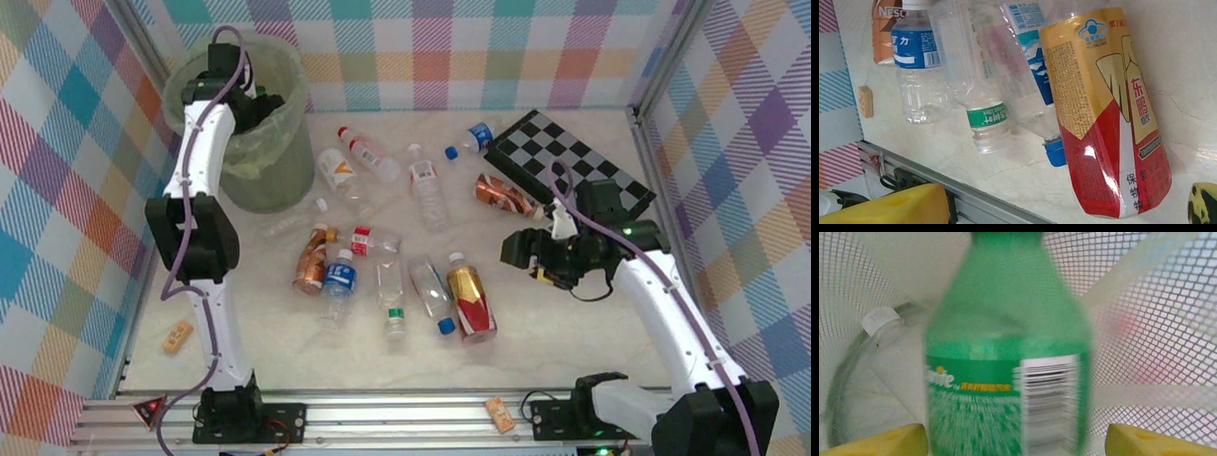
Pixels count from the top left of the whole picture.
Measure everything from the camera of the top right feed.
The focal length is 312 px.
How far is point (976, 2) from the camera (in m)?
0.298
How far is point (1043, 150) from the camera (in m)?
0.336
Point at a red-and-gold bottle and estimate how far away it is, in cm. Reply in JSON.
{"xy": [1105, 121], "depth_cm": 20.0}
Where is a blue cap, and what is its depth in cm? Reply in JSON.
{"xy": [1056, 153], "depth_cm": 26.6}
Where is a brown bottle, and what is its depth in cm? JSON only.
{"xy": [884, 22], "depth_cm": 39.4}
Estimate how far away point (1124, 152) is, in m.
0.201
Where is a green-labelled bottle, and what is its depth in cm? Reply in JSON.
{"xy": [983, 117], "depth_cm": 31.8}
